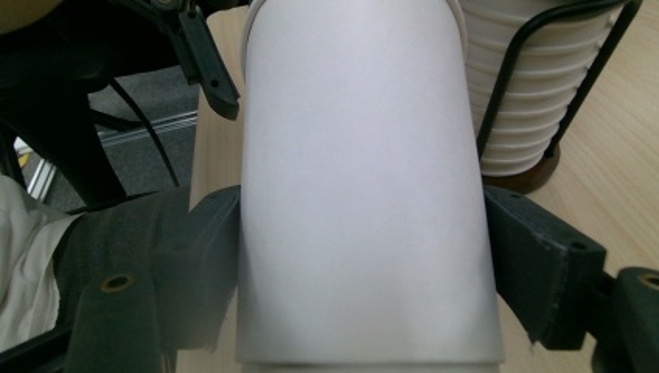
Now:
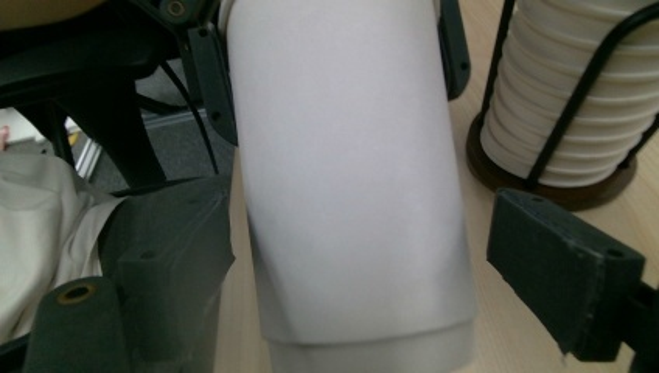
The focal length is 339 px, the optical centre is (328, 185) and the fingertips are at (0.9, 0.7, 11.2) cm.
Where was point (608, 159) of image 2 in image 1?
[534, 148]
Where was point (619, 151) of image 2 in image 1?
[542, 140]
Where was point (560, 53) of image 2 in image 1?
[478, 54]
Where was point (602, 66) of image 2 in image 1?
[513, 65]
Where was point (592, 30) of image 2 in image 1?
[502, 33]
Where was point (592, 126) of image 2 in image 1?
[515, 119]
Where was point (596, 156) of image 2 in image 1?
[522, 146]
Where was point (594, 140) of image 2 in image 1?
[519, 132]
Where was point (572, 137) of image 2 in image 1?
[499, 130]
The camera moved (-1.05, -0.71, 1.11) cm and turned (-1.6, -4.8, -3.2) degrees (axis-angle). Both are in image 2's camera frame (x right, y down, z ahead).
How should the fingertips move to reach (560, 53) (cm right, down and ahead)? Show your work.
Same point in image 1: (478, 54)
Lens distortion: small
With the camera's turn undone = (478, 54) rotated by (1.6, 4.8, 3.2) degrees = (523, 47)
Parallax in x = 523 - 560 = -37 px
Pixels from centre = 523 - 328 = 195 px
Depth = (focal length · move right - pixels from centre · move ahead) / parallax = (339 · (-1.05) - 195 · 1.11) / (-37) = (-355.95 - 216.45) / (-37) = -572.4 / (-37) = 15.5 cm
Right of the camera = (x - centre x) · depth / focal length = (560 - 328) · 15.5 / 339 = 10.6 cm
Down from the camera = (y - centre y) · depth / focal length = (53 - 185) · 15.5 / 339 = -6.0 cm
Offset = (right, down, depth) - fingertips = (10.6, -6.0, 15.5) - (0.9, 0.7, 11.2) = (9.7, -6.7, 4.3) cm
Between the fingers? no
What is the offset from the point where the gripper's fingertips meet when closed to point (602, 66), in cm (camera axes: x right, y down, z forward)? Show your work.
Same point in image 1: (513, 65)
Lens distortion: small
With the camera's turn undone = (513, 65) rotated by (1.6, 4.8, 3.2) degrees = (561, 60)
Parallax in x = 561 - 602 = -41 px
Pixels from centre = 561 - 328 = 233 px
Depth = (focal length · move right - pixels from centre · move ahead) / parallax = (339 · (-1.05) - 233 · 1.11) / (-41) = (-355.95 - 258.63) / (-41) = -614.58 / (-41) = 15.0 cm
Right of the camera ≈ 12.2 cm
Down from the camera ≈ -5.4 cm
Offset = (right, down, depth) - fingertips = (12.2, -5.4, 15.0) - (0.9, 0.7, 11.2) = (11.3, -6.1, 3.8) cm
Between the fingers? no
